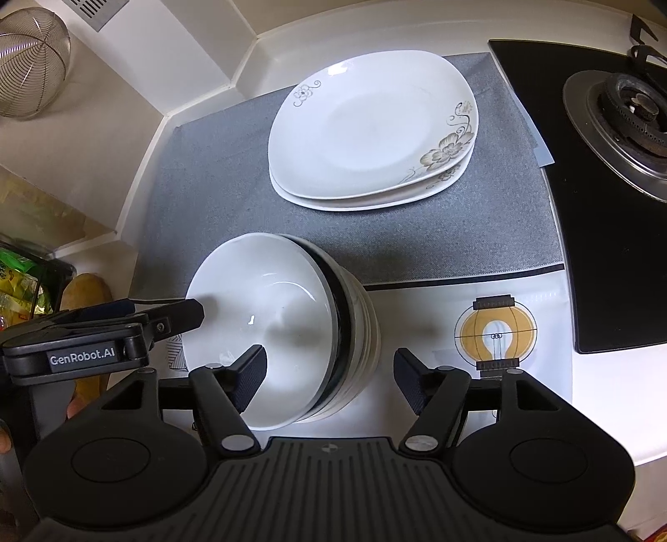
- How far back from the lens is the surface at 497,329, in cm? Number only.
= 21.6
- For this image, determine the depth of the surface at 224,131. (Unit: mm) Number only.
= 398
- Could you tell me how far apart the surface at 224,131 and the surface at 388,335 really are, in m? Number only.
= 0.358
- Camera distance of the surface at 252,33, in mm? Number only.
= 412
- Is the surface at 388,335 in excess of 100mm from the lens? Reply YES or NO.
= YES
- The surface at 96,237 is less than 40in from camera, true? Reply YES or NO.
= YES
